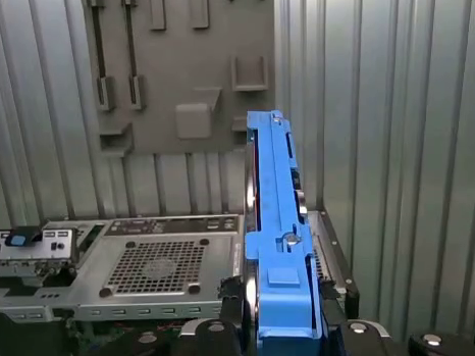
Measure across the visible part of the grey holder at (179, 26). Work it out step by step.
Actual span ≈ 20.5 cm
Opposite edges: (90, 58), (274, 49)
Span in the image = √((274 - 90)² + (58 - 49)²) = 184 px
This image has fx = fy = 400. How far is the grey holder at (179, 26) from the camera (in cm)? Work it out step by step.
Distance = focal length × actual span / span in the image = 400 × 20.5 / 184 = 44.6 cm
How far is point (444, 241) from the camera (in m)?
0.52
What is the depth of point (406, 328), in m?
0.56
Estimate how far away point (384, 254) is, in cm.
52.7
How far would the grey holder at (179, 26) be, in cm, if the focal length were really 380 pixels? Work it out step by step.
Distance = focal length × actual span / span in the image = 380 × 20.5 / 184 = 42.3 cm
